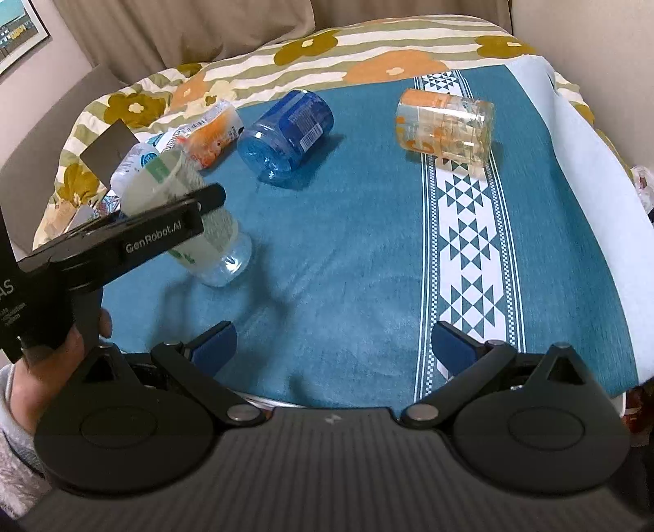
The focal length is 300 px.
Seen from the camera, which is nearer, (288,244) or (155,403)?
(155,403)

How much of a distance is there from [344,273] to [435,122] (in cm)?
13.8

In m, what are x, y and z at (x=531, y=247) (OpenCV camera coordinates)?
(0.142, -0.007, 0.179)

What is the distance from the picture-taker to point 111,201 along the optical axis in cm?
40.5

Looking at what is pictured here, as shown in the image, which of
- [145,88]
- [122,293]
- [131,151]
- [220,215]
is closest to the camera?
[220,215]

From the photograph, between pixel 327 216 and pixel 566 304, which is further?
pixel 327 216

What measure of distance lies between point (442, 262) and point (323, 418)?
0.545 ft

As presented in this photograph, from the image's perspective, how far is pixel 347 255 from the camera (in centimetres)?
22.5

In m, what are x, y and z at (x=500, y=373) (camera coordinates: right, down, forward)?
(0.047, 0.032, 0.070)

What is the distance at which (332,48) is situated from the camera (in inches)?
32.85

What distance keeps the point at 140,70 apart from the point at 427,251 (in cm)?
177.6

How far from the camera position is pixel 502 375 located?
71 millimetres

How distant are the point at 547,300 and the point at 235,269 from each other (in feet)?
0.767

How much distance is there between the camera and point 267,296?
227 mm

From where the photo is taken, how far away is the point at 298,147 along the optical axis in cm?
26.0

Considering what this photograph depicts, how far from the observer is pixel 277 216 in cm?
26.8

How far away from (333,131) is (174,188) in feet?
0.638

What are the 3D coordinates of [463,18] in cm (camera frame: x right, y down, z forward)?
(51.8, -92.8, 81.2)

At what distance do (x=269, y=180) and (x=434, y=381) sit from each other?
0.763ft

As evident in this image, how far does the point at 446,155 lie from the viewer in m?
0.227

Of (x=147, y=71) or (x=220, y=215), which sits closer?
(x=220, y=215)

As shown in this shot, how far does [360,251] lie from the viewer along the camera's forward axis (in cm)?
22.4

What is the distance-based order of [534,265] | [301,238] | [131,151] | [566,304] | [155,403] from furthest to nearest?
[131,151] > [301,238] > [534,265] > [566,304] > [155,403]
